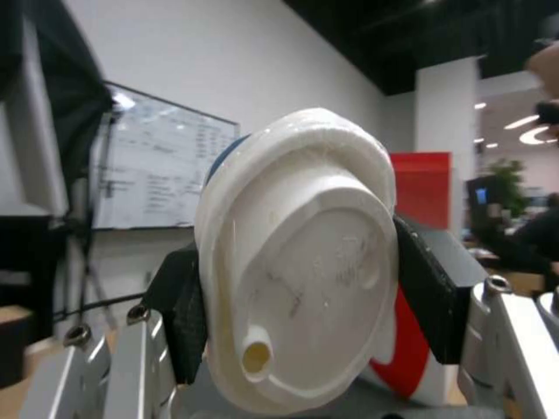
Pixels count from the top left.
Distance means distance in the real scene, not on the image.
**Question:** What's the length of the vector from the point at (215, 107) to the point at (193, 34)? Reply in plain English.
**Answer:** The distance from the point at (215, 107) to the point at (193, 34) is 0.48 meters.

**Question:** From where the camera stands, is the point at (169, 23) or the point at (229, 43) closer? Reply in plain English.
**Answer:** For the point at (169, 23) versus the point at (229, 43), closer to the camera is the point at (169, 23).

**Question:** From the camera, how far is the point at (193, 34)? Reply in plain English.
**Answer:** The point at (193, 34) is at a depth of 2.37 meters.

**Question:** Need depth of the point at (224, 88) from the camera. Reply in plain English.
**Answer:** The depth of the point at (224, 88) is 2.60 meters.

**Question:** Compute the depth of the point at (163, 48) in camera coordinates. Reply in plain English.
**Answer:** The camera sees the point at (163, 48) at a depth of 2.22 meters.

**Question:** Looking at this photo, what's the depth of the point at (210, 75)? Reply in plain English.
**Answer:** The point at (210, 75) sits 2.51 meters from the camera.

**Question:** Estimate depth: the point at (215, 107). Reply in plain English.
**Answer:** Along the camera's viewing axis, the point at (215, 107) is 2.54 meters out.

